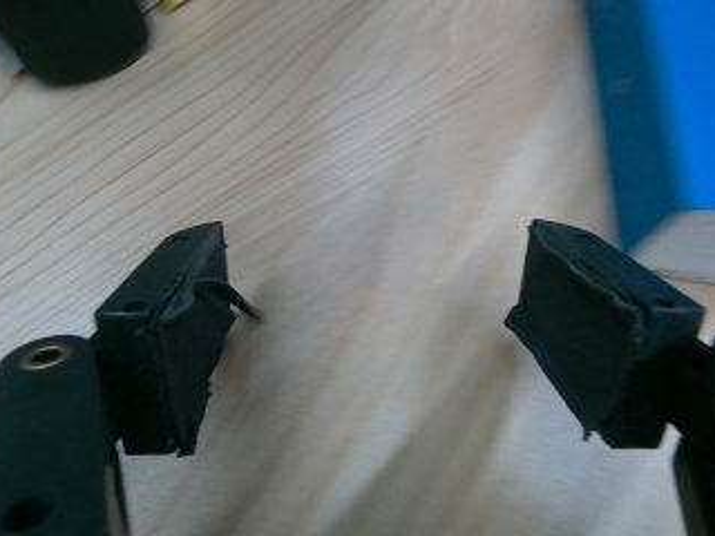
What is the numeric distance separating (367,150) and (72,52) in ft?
0.27

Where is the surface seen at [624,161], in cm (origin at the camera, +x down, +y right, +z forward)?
(-2.8, 7.1, 13.0)

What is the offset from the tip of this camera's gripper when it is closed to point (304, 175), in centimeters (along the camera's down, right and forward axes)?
(-2.7, -2.1, 1.9)

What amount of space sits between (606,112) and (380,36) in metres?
0.07

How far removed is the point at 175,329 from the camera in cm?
7.0

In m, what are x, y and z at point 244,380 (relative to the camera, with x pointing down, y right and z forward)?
(0.025, -0.025, 0.105)

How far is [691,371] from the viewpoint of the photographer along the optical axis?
6.7 centimetres

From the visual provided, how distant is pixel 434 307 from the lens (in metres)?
0.12

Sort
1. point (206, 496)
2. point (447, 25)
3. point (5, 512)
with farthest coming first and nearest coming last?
point (447, 25) > point (206, 496) > point (5, 512)

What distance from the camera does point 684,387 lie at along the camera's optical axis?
0.07 meters

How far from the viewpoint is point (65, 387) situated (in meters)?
0.06

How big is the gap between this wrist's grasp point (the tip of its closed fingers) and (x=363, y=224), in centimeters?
1.9

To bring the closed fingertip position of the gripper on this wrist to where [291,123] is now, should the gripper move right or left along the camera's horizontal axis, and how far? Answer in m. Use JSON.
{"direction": "left", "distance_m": 0.026}

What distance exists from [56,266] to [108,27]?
0.07m

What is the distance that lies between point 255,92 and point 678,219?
0.11 metres

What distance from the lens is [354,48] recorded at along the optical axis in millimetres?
155

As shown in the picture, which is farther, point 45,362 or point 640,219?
point 640,219

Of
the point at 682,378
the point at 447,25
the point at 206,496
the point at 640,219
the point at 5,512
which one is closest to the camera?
the point at 5,512

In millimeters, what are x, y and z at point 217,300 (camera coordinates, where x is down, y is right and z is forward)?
(6, -26, 90)

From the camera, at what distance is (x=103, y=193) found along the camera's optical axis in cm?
12.3

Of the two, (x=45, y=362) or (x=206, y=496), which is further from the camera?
(x=206, y=496)

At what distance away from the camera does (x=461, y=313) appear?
0.12 meters

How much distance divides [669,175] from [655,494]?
69 millimetres

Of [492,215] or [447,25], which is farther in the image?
[447,25]

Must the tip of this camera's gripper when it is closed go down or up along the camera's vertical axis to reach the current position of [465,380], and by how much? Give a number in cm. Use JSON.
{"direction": "down", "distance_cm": 2.3}

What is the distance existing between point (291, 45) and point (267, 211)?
6.3 cm

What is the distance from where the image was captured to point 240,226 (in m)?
0.12
